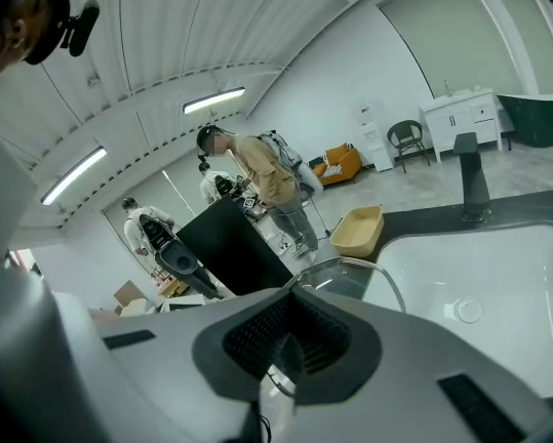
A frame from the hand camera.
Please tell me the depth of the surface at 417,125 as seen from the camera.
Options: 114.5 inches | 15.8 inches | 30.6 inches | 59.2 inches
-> 59.2 inches
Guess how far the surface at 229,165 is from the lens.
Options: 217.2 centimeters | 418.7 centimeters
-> 418.7 centimeters
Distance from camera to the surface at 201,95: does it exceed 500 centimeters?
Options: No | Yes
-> No
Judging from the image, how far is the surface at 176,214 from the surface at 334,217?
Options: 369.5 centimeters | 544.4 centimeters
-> 369.5 centimeters
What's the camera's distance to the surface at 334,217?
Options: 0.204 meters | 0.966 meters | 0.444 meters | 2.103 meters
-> 2.103 meters
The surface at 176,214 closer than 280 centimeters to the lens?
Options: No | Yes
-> No
